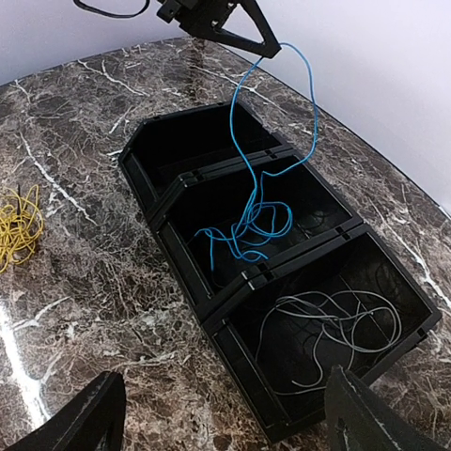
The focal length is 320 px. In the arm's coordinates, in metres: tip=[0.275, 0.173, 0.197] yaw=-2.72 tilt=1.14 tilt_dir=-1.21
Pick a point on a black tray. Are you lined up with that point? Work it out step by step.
Black tray: at (355, 260)
Where the gripper would land, going straight down: (198, 426)
Error right in the picture ≈ 0.153 m
Error up in the picture ≈ 0.152 m
Picture right, in the arm's axes = (cos(yaw), sin(yaw)) = (cos(-2.72), sin(-2.72)) = (-0.912, -0.409)
Picture up, in the arm's axes = (-sin(yaw), cos(yaw)) = (0.409, -0.912)
Move = error right × picture right + error up × picture up = 0.153 × (-0.912, -0.409) + 0.152 × (0.409, -0.912) = (-0.077, -0.201) m
New position = tip + move = (0.275, 0.173) + (-0.077, -0.201) = (0.198, -0.028) m
Distance to move = √((-0.077)² + (-0.201)²) = 0.215 m
Lined up (within 0.02 m)? 0.215 ≥ 0.02, so no
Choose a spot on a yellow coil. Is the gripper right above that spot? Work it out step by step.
Yellow coil: at (8, 232)
Where the gripper would land, going straight down: (198, 426)
Error right in the picture ≈ -0.246 m
Error up in the picture ≈ 0.188 m
Picture right, in the arm's axes = (cos(yaw), sin(yaw)) = (cos(-2.72), sin(-2.72)) = (-0.912, -0.409)
Picture up, in the arm's axes = (-sin(yaw), cos(yaw)) = (0.409, -0.912)
Move = error right × picture right + error up × picture up = -0.246 × (-0.912, -0.409) + 0.188 × (0.409, -0.912) = (0.301, -0.071) m
New position = tip + move = (0.275, 0.173) + (0.301, -0.071) = (0.576, 0.102) m
Distance to move = √(0.301² + (-0.071)²) = 0.309 m
Lined up (within 0.02 m)? 0.309 ≥ 0.02, so no
